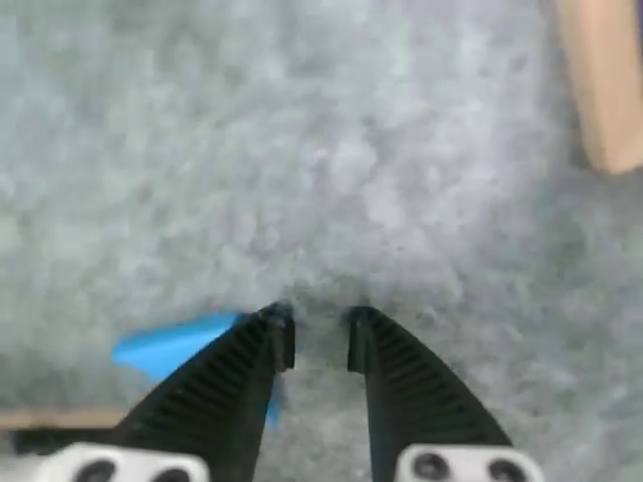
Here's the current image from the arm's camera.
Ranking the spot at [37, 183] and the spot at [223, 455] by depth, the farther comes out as the spot at [37, 183].
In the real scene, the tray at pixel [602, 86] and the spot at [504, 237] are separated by 3.8 cm, point to point.
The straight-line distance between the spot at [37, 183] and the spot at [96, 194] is 1.3 cm.
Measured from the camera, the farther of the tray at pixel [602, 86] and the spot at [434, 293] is the spot at [434, 293].
